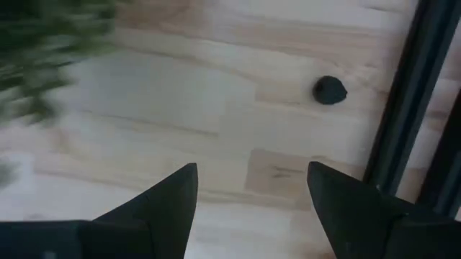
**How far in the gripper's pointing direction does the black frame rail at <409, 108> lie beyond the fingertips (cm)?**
8.0 centimeters

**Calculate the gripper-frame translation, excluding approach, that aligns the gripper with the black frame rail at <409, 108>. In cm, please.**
12.8 centimeters right, 0.9 centimeters up

